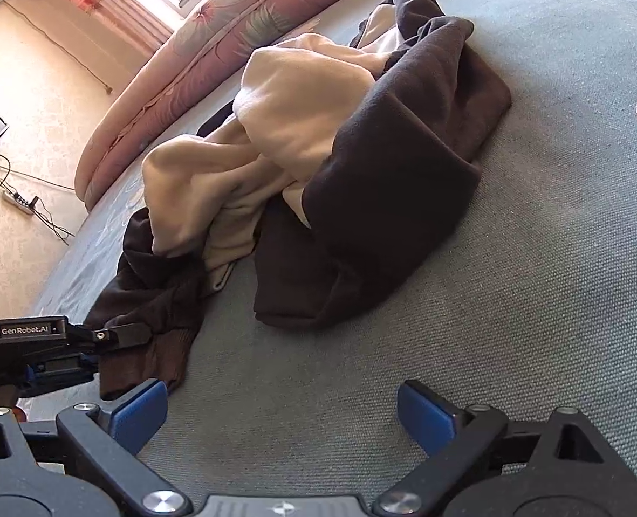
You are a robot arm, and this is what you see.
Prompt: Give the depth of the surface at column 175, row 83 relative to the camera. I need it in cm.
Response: 105.9 centimetres

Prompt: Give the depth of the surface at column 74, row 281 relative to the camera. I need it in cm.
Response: 73.6 centimetres

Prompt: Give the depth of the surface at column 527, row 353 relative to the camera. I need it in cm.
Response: 12.8 centimetres

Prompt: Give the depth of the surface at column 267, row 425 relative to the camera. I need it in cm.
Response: 18.3 centimetres

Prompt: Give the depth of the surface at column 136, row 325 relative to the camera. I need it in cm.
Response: 27.8 centimetres

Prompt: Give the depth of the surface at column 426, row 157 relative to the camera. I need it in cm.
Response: 16.8 centimetres

